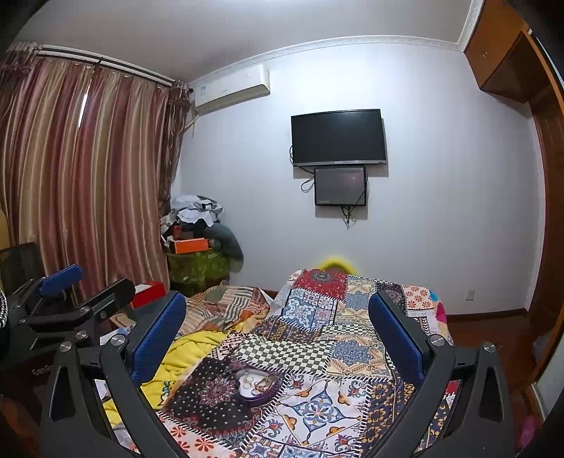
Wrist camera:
Input: Depth estimate for the spot at (x=262, y=367), please. (Unit: metres)
Output: Around 0.49 meters
Input: Identify the one closer to the camera: the spot at (x=271, y=103) or the spot at (x=392, y=151).
Output: The spot at (x=392, y=151)
Input: The spot at (x=141, y=311) or the spot at (x=343, y=169), which one's closer?
Output: The spot at (x=141, y=311)
Input: From the camera, how far is the spot at (x=327, y=338)? (Unit: metres)
Output: Around 0.63 meters
Input: In this picture, how far from the camera is the spot at (x=344, y=64)? (Unit: metres)
Output: Around 1.40 meters
